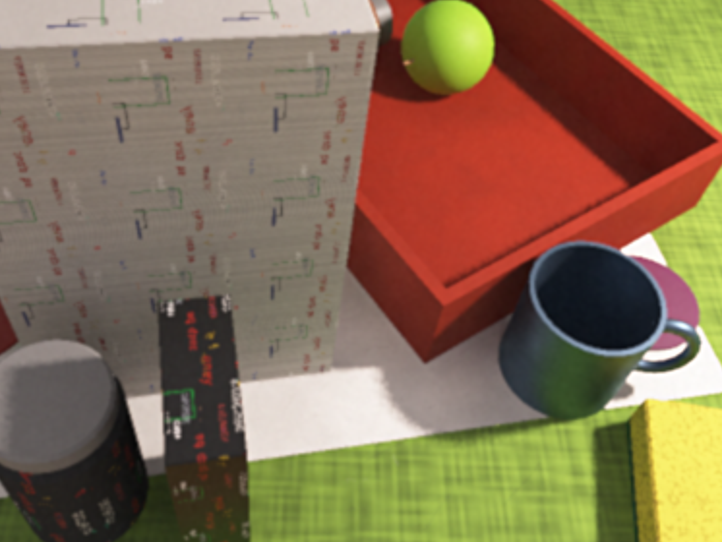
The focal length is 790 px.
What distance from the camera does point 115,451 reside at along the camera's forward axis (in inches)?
15.68

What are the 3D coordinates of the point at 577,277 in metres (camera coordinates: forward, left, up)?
(0.560, -0.154, -0.004)

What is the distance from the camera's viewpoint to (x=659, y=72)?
2.609ft

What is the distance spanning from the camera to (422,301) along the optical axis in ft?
1.724

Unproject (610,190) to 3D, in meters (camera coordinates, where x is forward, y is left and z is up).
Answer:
(0.682, -0.216, 0.070)

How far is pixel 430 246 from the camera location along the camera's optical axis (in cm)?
62.5

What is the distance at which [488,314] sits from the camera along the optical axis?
1.864 ft

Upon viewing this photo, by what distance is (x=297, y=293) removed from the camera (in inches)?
18.37

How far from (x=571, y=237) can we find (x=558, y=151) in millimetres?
175

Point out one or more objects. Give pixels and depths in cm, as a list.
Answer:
- jar (62, 444): 37.0 cm
- box (206, 436): 33.3 cm
- mug (595, 316): 58.2 cm

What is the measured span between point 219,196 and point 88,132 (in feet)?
0.237

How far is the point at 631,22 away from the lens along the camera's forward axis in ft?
2.767

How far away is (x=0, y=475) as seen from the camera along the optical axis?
38.0cm
